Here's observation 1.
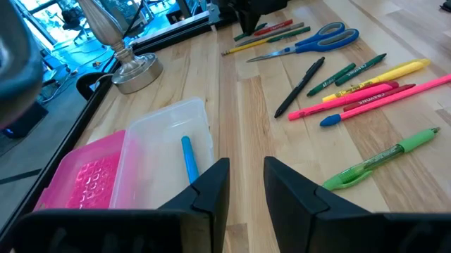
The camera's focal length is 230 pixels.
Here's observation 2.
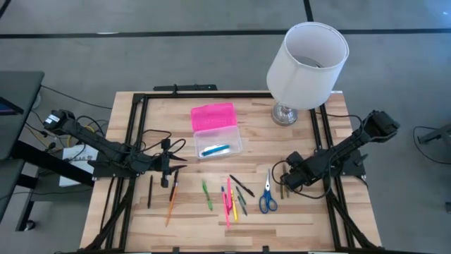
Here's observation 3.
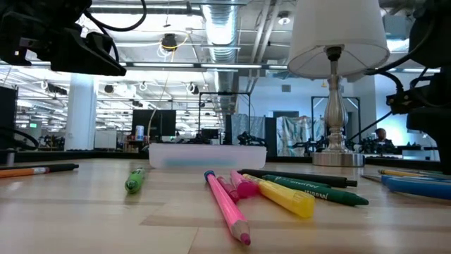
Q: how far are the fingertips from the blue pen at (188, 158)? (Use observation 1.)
20.9 cm

